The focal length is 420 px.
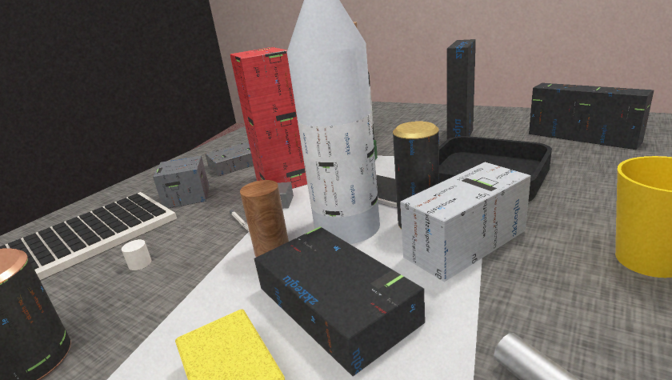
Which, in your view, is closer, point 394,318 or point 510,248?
point 394,318

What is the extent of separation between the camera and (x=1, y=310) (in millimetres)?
348

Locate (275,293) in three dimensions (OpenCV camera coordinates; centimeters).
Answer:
(-6.2, 10.6, 43.2)

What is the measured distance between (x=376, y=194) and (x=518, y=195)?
166mm

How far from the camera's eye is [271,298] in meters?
0.45

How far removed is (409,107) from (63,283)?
0.82m

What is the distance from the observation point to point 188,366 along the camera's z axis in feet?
1.10

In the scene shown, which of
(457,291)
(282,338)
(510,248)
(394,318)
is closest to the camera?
(394,318)

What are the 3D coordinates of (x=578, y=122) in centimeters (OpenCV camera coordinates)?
(42.2, -11.8, 73.1)

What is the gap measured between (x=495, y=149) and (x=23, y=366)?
683 millimetres

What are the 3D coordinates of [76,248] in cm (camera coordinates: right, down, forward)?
(-34.7, 7.8, 56.5)

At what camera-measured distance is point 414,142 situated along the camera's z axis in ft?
1.55

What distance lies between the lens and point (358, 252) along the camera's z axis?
437 mm

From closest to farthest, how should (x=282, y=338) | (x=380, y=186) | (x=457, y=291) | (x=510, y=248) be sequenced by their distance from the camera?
1. (x=282, y=338)
2. (x=457, y=291)
3. (x=510, y=248)
4. (x=380, y=186)

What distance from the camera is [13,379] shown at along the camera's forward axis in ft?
1.21

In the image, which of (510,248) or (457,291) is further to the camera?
(510,248)

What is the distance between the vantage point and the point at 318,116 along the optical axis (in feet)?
1.51

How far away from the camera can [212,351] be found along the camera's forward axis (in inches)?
13.70

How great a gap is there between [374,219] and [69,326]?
0.36 metres

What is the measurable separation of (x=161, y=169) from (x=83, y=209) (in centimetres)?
16.6

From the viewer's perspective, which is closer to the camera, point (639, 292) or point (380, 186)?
point (639, 292)

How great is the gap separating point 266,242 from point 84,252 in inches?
10.24

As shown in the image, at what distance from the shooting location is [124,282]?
0.51m
